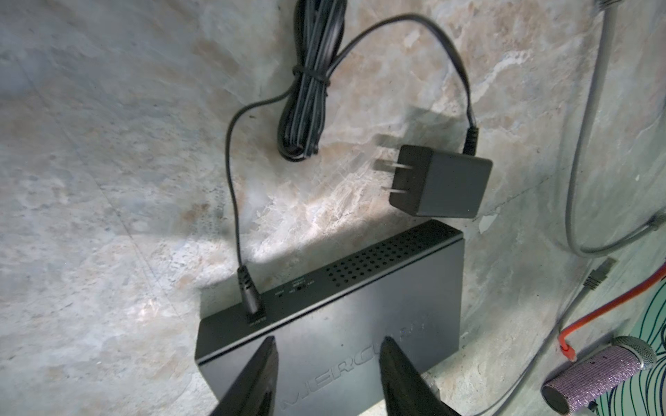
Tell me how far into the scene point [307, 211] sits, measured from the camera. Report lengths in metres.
Somewhere near 0.129 metres.

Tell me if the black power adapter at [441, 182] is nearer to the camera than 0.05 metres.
Nope

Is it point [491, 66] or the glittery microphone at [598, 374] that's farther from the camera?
The glittery microphone at [598, 374] is further away.

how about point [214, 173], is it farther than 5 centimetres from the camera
Yep

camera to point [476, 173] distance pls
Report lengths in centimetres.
That's 13.2 centimetres.

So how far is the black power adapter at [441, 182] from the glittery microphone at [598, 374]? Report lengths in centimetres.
Roughly 50.0 centimetres in a straight line.

